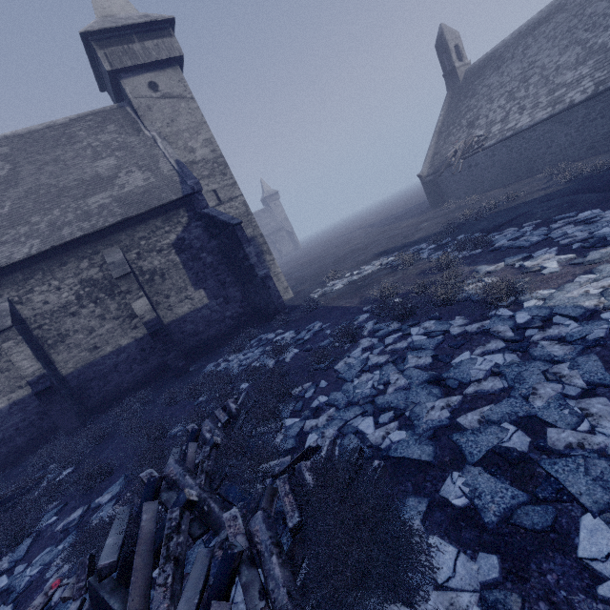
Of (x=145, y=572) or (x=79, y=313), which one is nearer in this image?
(x=145, y=572)

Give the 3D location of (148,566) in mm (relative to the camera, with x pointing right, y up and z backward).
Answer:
(-1855, -3096, -3609)

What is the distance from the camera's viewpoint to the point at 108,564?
3.79m

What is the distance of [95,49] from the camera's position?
14.1m

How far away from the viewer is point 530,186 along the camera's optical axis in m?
16.4

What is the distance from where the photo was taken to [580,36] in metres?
16.8

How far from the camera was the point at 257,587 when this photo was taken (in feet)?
9.50

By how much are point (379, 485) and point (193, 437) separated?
4040 millimetres

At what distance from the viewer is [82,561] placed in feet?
14.1

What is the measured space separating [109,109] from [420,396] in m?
20.0

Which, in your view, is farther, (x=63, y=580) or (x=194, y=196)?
(x=194, y=196)

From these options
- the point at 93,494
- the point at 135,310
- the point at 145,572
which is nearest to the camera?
the point at 145,572

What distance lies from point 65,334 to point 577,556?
15602 mm

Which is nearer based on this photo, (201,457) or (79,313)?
(201,457)

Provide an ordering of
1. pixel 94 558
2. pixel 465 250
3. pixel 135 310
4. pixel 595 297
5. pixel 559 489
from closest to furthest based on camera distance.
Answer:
pixel 559 489, pixel 94 558, pixel 595 297, pixel 465 250, pixel 135 310

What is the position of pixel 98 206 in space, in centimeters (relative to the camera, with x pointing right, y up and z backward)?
(-885, 423, -1308)

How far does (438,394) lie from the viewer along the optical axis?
14.9ft

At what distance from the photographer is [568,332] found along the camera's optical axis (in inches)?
178

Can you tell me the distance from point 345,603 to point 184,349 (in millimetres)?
13183

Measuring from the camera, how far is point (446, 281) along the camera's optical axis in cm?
841

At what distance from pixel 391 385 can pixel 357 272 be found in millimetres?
11252

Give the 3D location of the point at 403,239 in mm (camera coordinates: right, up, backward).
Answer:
(6236, 4127, -19281)

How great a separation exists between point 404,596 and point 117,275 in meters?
13.1
